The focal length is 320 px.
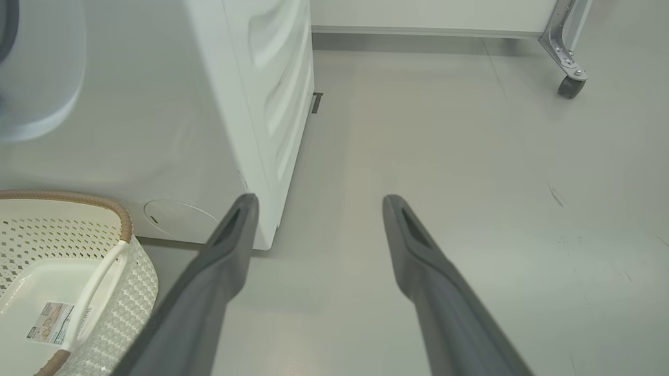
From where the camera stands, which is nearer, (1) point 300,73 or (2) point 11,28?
(2) point 11,28

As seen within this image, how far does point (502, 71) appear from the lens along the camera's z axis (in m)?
0.786

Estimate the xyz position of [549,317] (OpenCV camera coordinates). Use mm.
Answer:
(269, 163, 424)

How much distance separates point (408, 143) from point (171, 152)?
1.464 ft

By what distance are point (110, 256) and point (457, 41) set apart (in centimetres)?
94.0

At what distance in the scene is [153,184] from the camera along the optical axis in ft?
1.091

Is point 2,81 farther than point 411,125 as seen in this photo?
No

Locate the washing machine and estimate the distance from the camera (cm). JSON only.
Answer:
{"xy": [256, 39], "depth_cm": 30.9}

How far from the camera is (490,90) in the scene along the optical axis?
0.736 metres

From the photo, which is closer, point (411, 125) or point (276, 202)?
point (276, 202)

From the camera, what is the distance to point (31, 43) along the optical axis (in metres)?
0.227

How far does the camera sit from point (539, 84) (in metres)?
0.756

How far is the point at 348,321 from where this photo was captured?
1.346ft

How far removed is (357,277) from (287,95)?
275mm

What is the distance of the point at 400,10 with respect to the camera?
732mm

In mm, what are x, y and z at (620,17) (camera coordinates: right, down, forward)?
(893, -531, 1002)

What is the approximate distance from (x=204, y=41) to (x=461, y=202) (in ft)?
1.496

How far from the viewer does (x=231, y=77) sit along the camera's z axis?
25.7 centimetres
